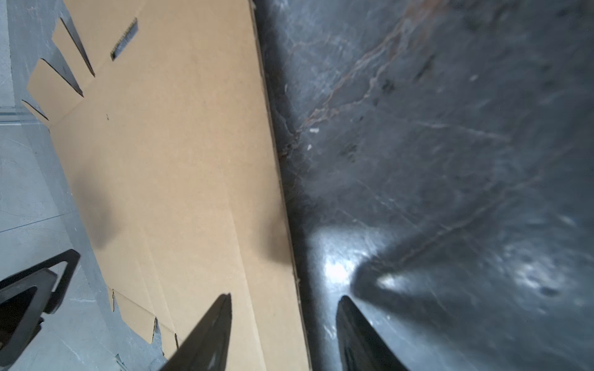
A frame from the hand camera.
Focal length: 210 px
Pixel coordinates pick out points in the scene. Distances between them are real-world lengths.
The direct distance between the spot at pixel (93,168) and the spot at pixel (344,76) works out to 13 in.
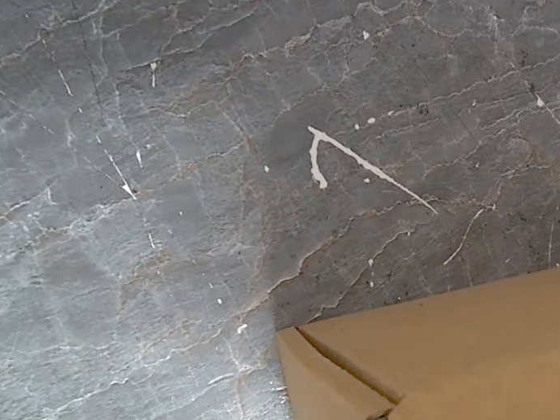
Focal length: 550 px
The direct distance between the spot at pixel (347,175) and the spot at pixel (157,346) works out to 4 in.
